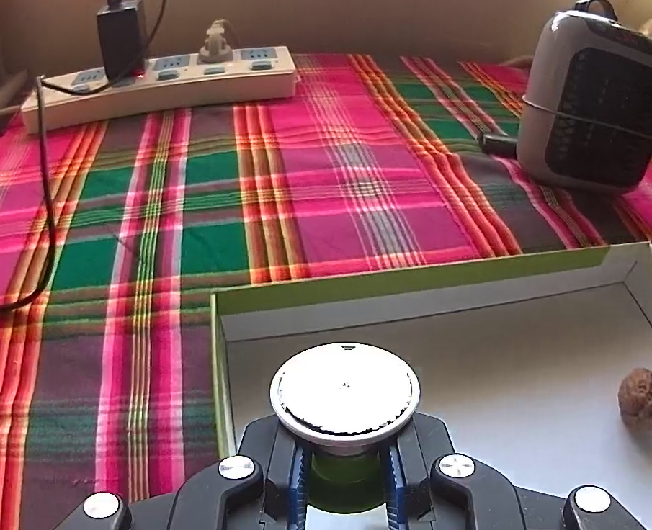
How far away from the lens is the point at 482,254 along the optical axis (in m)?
0.243

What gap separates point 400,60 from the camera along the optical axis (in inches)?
18.33

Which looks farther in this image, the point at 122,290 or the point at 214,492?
the point at 122,290

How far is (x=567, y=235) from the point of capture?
0.860 ft

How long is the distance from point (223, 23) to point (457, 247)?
30.7cm

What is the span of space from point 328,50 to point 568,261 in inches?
16.71

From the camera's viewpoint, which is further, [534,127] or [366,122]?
[366,122]

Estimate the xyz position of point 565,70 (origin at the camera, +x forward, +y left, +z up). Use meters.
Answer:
(0.237, -0.153, 0.127)

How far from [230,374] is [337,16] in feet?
1.526

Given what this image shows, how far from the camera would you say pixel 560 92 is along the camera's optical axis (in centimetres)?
24.7

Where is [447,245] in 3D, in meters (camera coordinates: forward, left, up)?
(0.247, -0.069, 0.011)

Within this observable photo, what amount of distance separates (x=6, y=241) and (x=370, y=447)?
0.854 ft

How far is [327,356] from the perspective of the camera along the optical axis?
0.340ft

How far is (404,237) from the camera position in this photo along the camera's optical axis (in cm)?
24.9

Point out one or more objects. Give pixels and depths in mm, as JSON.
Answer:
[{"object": "walnut", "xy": [642, 398], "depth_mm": 154}, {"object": "green silver-capped jar", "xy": [346, 398], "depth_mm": 93}, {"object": "white tray", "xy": [523, 283], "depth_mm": 205}]

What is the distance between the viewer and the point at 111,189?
0.268 m

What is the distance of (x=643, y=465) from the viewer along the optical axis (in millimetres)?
152

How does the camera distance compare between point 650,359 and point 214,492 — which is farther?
point 650,359
